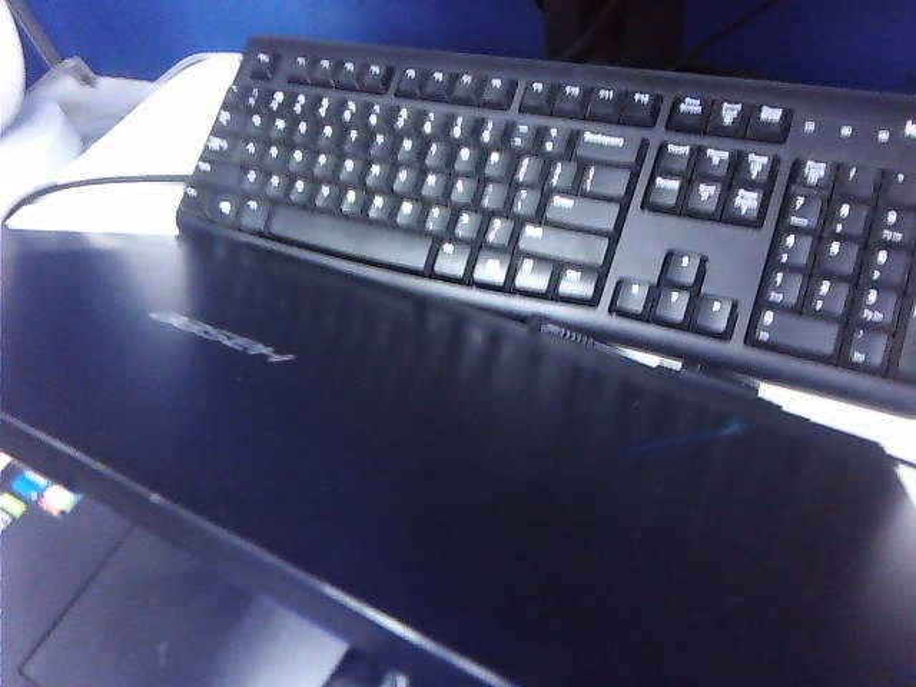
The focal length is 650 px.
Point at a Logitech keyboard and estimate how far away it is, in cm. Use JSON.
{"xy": [717, 222], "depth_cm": 31.8}
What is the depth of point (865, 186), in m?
0.300
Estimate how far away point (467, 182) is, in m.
0.363
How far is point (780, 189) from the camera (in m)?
0.313
